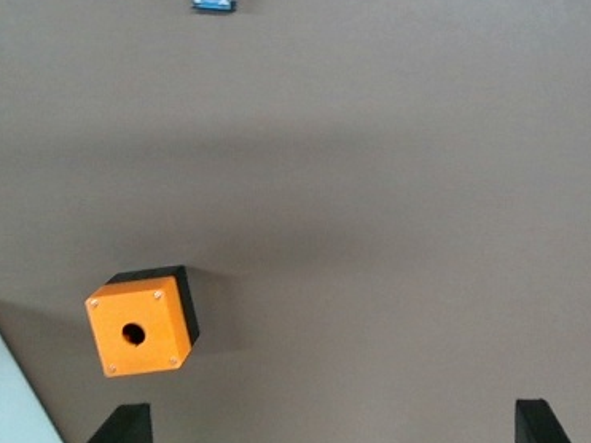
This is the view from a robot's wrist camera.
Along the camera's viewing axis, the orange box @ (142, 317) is 55.2 cm out.
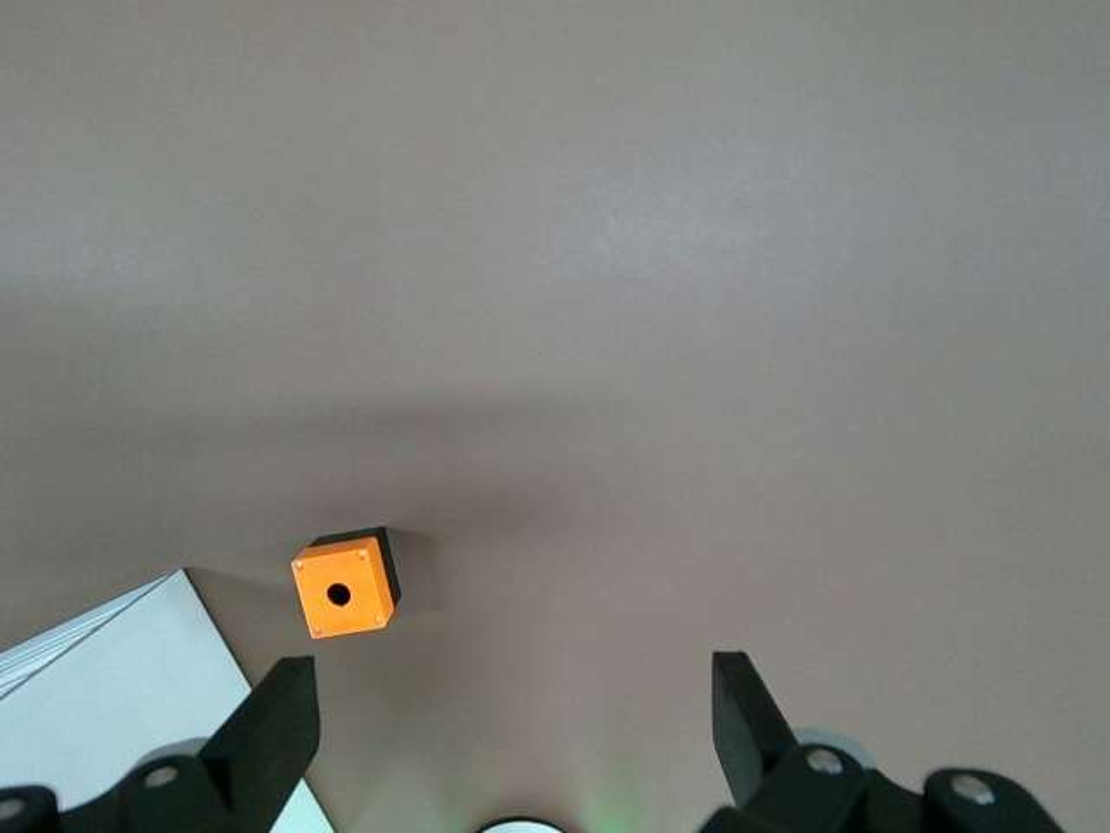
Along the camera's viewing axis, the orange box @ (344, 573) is 60.9 cm out.
